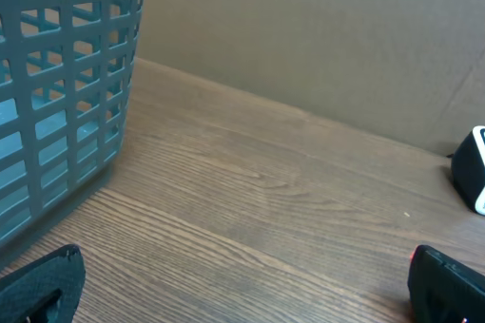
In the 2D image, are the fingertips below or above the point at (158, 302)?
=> In the 2D image, the fingertips are above the point at (158, 302).
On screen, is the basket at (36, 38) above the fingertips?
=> Yes.
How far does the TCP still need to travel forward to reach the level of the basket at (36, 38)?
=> 11.2cm ahead.
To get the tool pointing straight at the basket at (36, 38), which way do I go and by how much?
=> I'd say 11.5cm to the left and 5.5cm up.
